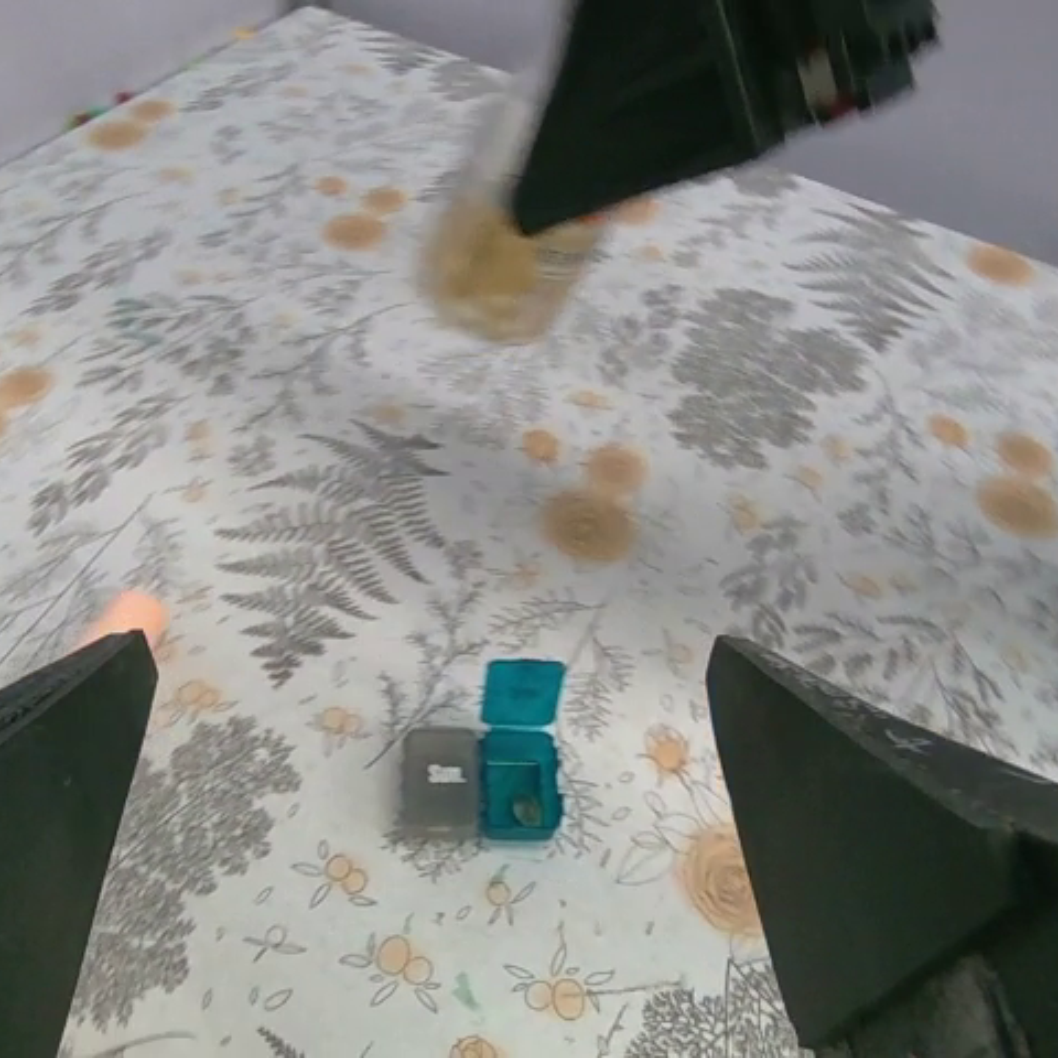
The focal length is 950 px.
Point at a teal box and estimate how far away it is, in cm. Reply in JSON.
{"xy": [521, 803], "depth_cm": 34.1}
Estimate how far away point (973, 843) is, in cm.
7.6
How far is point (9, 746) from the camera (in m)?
0.100
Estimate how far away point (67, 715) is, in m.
0.116
